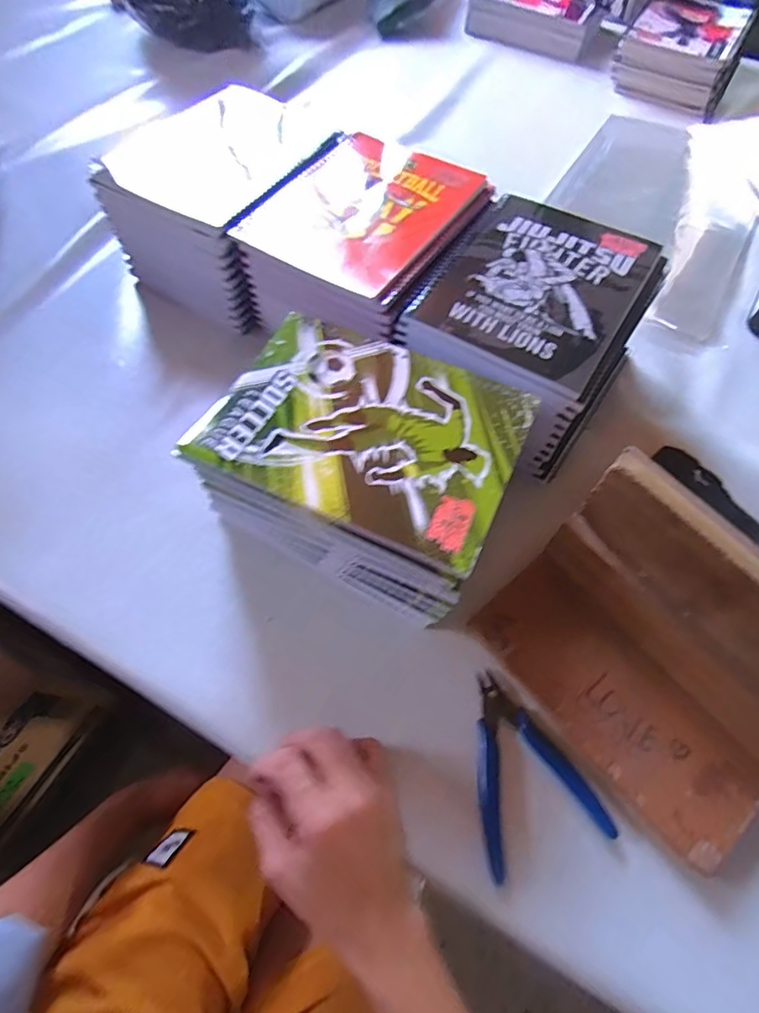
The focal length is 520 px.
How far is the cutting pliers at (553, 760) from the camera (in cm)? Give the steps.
Opposite edges: (487, 672), (500, 885)
True size across the view ≈ 14.7 cm
Size in pixels = sqrt((500 - 487)^2 + (885 - 672)^2) = 213 px
Depth = focal length * true size / size in pixels = 520 * 14.7 / 213 = 35.9 cm
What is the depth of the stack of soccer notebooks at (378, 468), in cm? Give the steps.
Opposite edges: (182, 435), (471, 573)
True size across the view ≈ 24.4 cm
Size in pixels = sqrt((471 - 182)^2 + (573 - 435)^2) = 320 px
Depth = focal length * true size / size in pixels = 520 * 24.4 / 320 = 39.6 cm
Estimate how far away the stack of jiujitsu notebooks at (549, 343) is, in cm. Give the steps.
Opposite edges: (661, 246), (520, 468)
True size across the view ≈ 24.0 cm
Size in pixels = sqrt((661 - 520)^2 + (468 - 246)^2) = 263 px
Depth = focal length * true size / size in pixels = 520 * 24.0 / 263 = 47.5 cm
